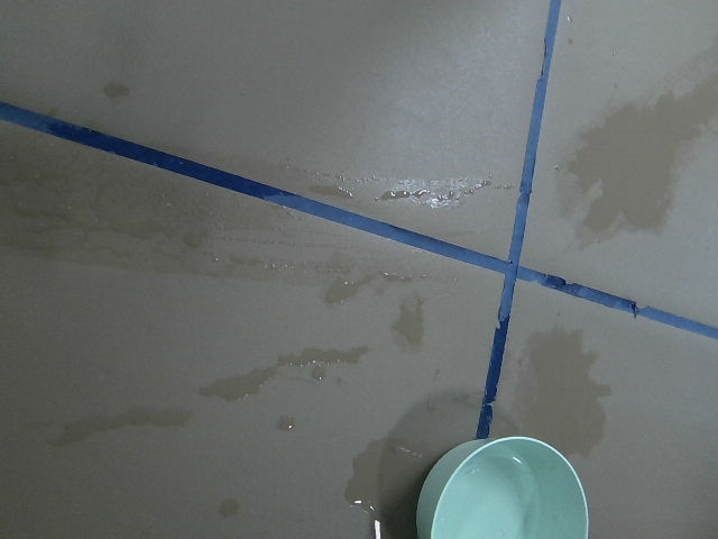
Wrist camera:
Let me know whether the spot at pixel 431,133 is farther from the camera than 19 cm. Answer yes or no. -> Yes.
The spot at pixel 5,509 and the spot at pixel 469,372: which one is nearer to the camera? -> The spot at pixel 5,509 is nearer.
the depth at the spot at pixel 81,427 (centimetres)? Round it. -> Maybe 30 cm.
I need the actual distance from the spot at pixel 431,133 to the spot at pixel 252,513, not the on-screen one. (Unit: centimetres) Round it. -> It's about 29 cm.
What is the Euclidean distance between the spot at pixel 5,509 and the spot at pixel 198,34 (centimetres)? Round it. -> Somewhere around 30 cm.
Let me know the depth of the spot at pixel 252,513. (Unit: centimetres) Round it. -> 32 cm or so.
